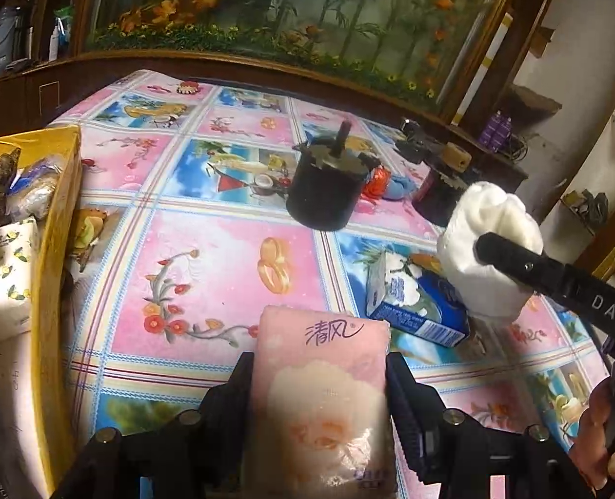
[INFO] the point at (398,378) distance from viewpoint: 95 mm
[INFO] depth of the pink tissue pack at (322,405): 92 mm
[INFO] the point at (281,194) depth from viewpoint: 280 mm
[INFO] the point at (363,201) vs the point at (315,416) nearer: the point at (315,416)
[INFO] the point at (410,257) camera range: 267 mm
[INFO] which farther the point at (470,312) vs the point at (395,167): the point at (395,167)
